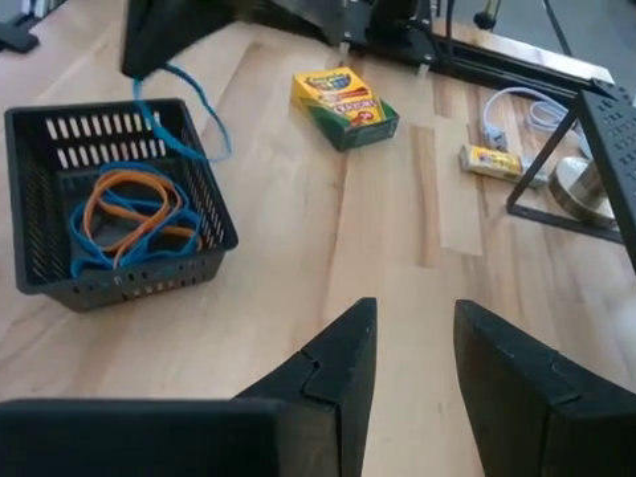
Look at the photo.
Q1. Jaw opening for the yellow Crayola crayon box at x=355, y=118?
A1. Roughly 10.3 centimetres.

